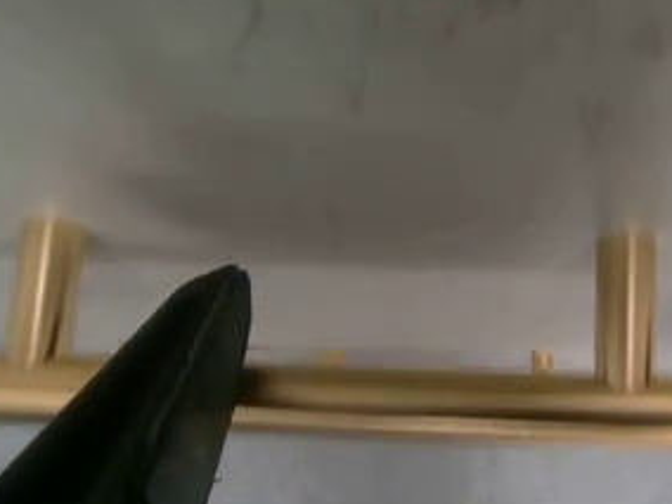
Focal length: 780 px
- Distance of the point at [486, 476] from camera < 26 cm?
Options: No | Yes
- No
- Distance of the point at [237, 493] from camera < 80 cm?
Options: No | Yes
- Yes
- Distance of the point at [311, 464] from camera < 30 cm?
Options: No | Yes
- No
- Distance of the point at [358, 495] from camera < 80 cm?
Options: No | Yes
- Yes
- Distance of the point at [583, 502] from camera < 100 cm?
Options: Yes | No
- Yes
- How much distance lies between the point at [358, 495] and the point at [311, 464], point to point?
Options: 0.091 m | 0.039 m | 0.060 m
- 0.039 m
